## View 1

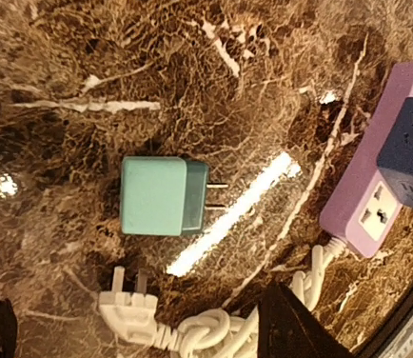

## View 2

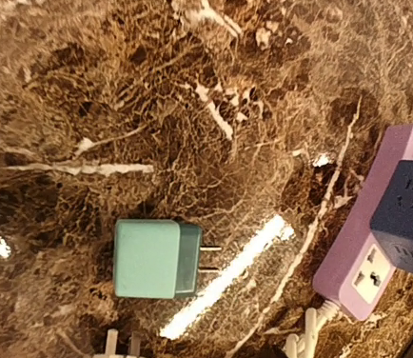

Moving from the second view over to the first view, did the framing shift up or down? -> down
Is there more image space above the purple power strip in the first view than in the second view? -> no
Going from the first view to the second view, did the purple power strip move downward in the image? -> yes
